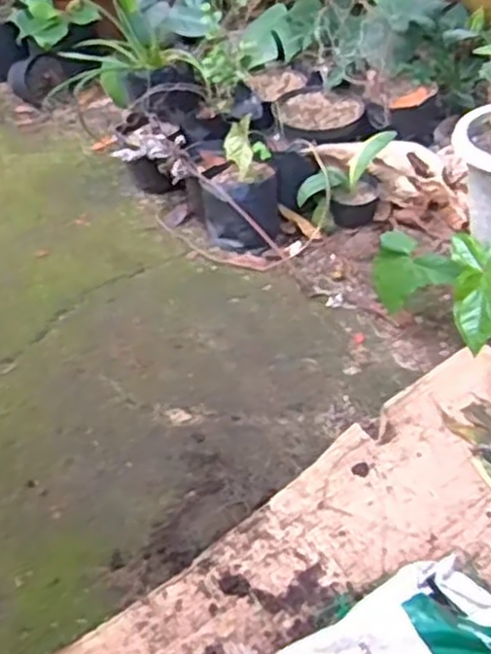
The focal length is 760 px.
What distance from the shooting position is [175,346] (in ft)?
3.86

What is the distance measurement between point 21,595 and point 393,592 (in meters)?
0.43

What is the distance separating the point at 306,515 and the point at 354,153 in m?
0.67

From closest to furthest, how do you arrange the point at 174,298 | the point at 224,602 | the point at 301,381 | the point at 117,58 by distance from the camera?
the point at 224,602
the point at 301,381
the point at 174,298
the point at 117,58

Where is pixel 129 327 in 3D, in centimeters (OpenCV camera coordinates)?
(-18.3, 0.0, 120.7)

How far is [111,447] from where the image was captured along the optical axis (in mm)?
1052

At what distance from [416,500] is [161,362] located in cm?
42.9

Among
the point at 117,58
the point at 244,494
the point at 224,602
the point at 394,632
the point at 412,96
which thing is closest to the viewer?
the point at 394,632

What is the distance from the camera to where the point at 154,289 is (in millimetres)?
1261

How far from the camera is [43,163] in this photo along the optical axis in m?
1.55

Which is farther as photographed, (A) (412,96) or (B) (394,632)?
(A) (412,96)

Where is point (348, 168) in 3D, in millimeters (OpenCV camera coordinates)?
(185, -285, 1337)

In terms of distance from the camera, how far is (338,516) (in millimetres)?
934

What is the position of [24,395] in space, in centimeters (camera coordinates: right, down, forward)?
(-32.4, 10.0, 113.4)

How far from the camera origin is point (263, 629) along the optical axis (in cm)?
85.8

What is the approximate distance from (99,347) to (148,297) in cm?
12.1

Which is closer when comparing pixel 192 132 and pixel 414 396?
pixel 414 396

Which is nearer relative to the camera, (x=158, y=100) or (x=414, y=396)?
(x=414, y=396)

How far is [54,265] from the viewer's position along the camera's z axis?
1.35 m

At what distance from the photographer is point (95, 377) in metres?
1.14

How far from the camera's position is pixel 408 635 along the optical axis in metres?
0.78

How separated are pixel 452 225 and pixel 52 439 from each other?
2.479 feet

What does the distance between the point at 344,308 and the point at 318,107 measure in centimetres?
48.6
